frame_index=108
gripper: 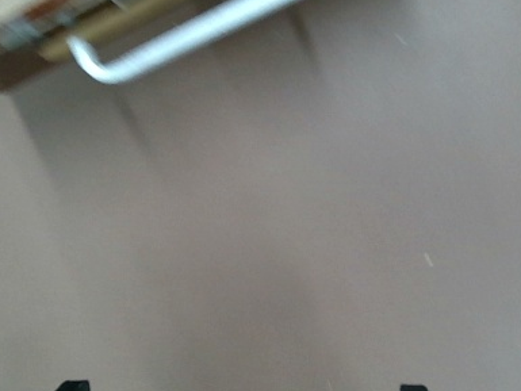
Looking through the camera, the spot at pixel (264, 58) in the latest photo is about 452 millimetres away.
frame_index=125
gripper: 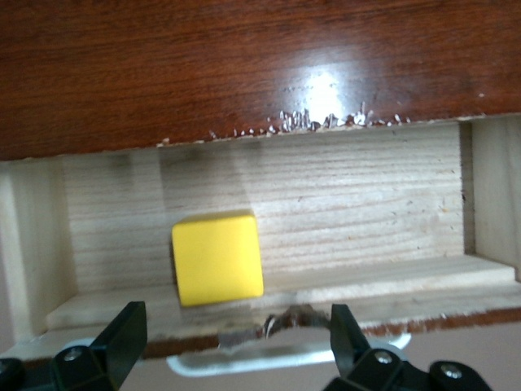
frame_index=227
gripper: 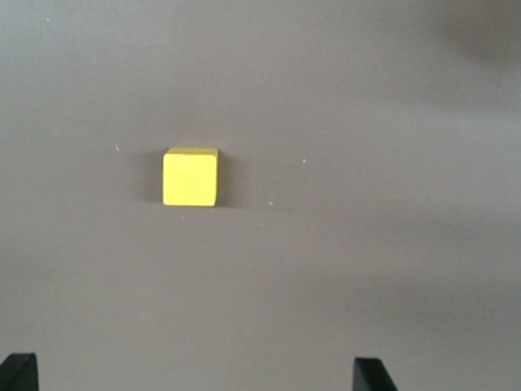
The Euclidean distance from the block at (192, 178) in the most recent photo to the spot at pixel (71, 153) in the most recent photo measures 144 millimetres.
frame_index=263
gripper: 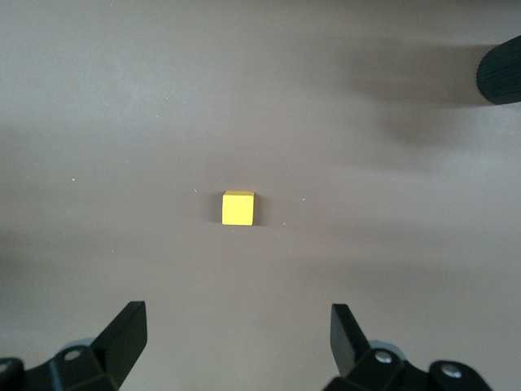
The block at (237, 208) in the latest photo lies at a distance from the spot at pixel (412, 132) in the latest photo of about 323 millimetres.
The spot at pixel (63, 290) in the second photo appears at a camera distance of 204 millimetres.
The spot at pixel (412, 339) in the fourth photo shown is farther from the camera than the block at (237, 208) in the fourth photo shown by 90 millimetres.
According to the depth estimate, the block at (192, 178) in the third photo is 495 millimetres from the camera.
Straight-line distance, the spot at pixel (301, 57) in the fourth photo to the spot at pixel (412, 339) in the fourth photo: 552 millimetres.
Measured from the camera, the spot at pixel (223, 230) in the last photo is 570 millimetres away.
